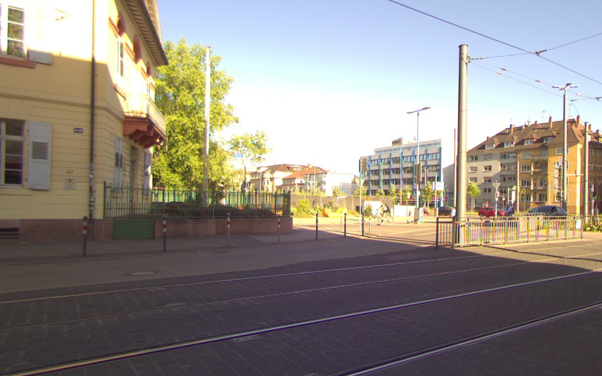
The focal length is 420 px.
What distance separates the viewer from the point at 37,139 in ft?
45.3

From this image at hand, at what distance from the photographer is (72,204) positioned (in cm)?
1430

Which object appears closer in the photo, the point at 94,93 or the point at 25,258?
the point at 25,258

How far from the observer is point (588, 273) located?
793 cm

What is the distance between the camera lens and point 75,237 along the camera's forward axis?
14.2 meters

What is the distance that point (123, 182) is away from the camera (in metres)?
17.9

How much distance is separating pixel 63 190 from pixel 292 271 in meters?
9.63

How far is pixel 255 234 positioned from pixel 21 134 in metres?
8.10

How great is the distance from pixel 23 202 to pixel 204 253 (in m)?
6.53

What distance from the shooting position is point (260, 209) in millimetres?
18738

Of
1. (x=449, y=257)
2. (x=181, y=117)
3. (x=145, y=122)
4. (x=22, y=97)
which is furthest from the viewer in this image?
(x=181, y=117)

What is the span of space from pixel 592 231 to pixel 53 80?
22961 millimetres

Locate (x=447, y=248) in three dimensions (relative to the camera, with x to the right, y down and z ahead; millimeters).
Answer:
(4220, 1684, 11558)

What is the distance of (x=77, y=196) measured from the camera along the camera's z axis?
14359 millimetres

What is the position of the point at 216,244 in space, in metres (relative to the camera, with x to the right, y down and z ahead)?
(-2.60, 1.70, 13.27)

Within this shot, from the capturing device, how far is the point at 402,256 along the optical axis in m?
10.2

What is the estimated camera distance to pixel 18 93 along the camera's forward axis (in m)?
13.7

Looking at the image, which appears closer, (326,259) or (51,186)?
(326,259)

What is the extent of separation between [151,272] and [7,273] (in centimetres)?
261

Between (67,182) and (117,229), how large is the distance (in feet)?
6.93

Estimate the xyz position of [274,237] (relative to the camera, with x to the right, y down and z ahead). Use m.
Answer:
(-0.95, 1.77, 15.44)

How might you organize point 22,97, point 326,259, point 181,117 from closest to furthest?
point 326,259, point 22,97, point 181,117

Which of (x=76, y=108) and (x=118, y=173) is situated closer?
(x=76, y=108)
